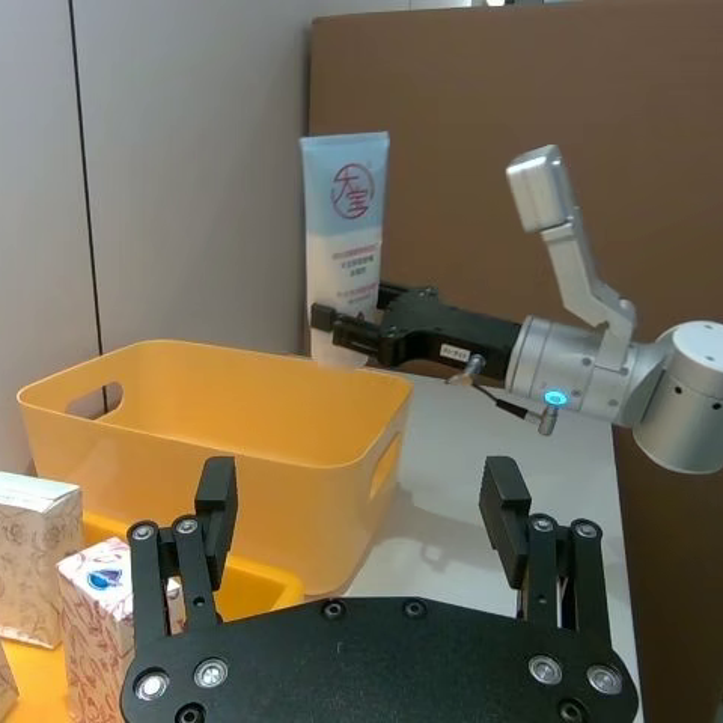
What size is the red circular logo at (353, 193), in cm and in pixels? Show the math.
Real size ≈ 3.7 cm
Endpoints: (353, 163), (353, 217)
Apparent size = 217 - 163 = 54 px
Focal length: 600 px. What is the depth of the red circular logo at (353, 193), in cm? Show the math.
Depth = focal length · real size / apparent size = 600 · 3.7 / 54 = 41.1 cm
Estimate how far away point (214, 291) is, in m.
0.756
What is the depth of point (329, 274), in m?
0.433
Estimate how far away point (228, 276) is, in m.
0.781
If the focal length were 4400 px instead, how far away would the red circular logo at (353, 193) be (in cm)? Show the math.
Depth = focal length · real size / apparent size = 4400 · 3.7 / 54 = 301.5 cm
